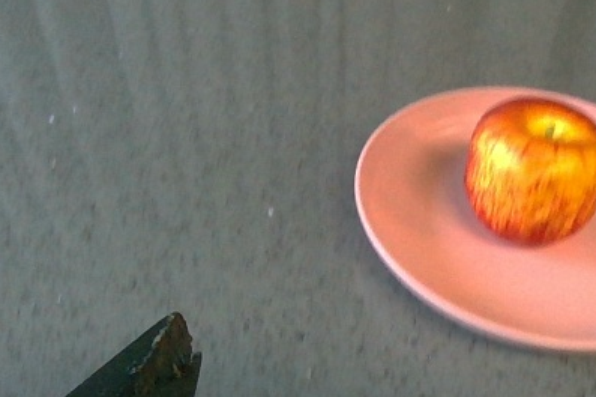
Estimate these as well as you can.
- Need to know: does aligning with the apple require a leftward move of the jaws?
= No.
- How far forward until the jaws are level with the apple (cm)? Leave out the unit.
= 16.5
